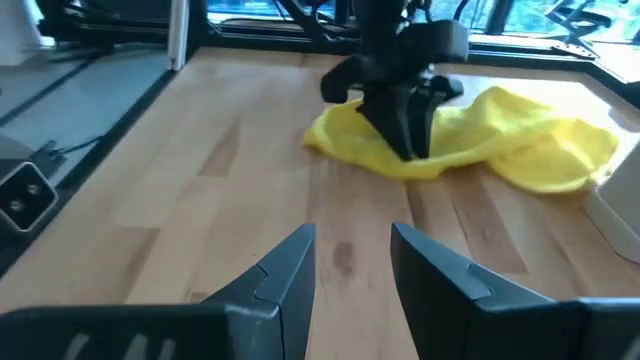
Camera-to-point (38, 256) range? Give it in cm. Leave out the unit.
24.9
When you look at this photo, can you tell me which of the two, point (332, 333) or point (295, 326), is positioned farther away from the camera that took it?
point (332, 333)
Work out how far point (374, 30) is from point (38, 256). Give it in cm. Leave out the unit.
35.9
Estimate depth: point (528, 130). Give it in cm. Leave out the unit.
35.1
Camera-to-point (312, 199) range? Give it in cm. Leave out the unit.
31.9
